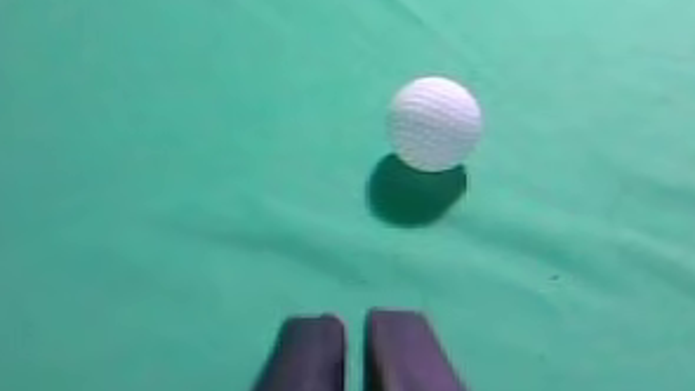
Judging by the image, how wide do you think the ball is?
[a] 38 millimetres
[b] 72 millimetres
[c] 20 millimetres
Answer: [a]
